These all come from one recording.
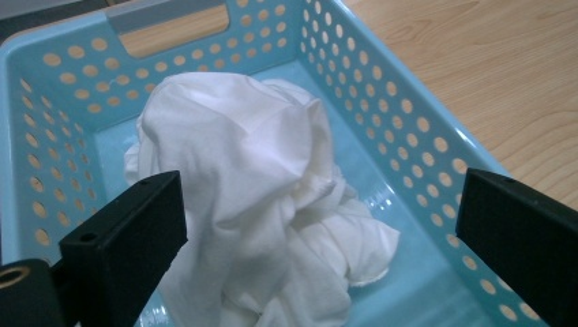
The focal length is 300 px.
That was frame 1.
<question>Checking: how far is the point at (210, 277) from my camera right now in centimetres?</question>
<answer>around 11.6 centimetres</answer>
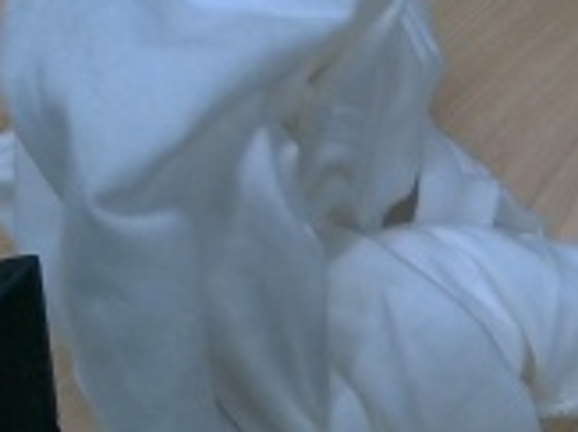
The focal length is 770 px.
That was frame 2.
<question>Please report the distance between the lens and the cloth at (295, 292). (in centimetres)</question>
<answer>around 13.0 centimetres</answer>
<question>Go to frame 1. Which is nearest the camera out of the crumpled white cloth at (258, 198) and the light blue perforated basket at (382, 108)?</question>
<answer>the crumpled white cloth</answer>
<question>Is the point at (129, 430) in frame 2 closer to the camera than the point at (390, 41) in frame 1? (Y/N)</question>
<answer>Y</answer>
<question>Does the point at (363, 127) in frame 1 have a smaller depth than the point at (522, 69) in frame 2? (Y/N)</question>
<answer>Y</answer>
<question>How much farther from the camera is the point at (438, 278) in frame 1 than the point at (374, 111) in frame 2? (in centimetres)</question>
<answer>4.6 centimetres</answer>
